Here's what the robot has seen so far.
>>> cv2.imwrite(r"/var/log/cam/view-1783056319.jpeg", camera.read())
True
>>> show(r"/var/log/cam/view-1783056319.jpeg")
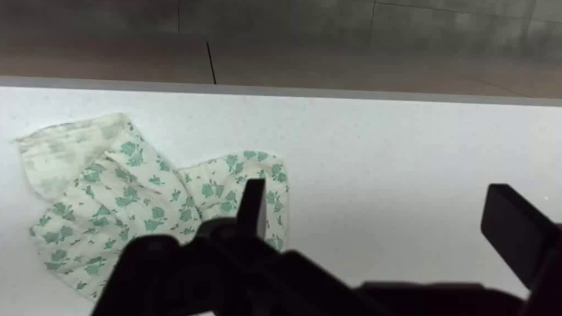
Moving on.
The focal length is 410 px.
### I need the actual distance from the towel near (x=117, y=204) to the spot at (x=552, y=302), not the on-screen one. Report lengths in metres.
0.407

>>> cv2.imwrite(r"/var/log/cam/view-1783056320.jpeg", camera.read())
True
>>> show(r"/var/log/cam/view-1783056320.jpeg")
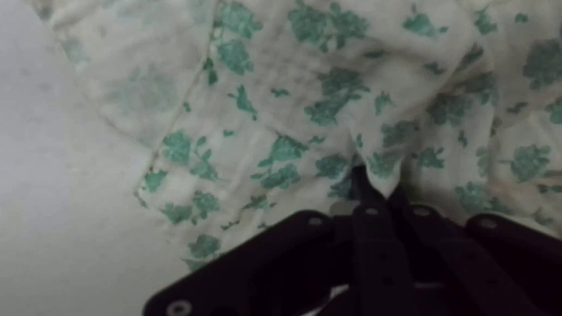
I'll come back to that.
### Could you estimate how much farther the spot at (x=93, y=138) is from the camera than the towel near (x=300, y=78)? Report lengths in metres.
0.030

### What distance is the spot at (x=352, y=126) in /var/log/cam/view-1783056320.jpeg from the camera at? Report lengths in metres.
0.151

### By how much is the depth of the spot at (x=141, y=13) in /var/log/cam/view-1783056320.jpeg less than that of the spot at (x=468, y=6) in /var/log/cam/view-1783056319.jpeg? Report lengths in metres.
1.194

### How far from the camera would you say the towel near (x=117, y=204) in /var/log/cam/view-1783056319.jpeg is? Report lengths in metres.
0.422

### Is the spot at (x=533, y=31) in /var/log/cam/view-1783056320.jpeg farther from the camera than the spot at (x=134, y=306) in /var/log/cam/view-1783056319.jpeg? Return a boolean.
True

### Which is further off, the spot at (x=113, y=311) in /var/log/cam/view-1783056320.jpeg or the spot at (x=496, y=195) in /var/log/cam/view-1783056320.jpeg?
spot at (x=113, y=311) in /var/log/cam/view-1783056320.jpeg

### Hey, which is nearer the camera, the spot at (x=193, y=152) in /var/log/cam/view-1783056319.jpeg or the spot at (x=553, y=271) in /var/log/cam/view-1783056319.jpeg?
spot at (x=553, y=271) in /var/log/cam/view-1783056319.jpeg

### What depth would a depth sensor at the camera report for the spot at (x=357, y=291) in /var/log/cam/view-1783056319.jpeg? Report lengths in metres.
0.090

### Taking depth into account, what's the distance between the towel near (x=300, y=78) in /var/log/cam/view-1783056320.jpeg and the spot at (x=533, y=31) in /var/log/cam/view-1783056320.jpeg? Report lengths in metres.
0.083

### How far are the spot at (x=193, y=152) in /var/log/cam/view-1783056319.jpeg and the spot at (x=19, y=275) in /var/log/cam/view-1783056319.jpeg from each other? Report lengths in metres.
0.225

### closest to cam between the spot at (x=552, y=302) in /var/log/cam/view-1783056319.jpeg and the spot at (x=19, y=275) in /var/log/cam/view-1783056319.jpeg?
spot at (x=552, y=302) in /var/log/cam/view-1783056319.jpeg

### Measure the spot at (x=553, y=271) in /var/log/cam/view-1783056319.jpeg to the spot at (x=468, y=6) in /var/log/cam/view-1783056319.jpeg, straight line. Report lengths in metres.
1.478

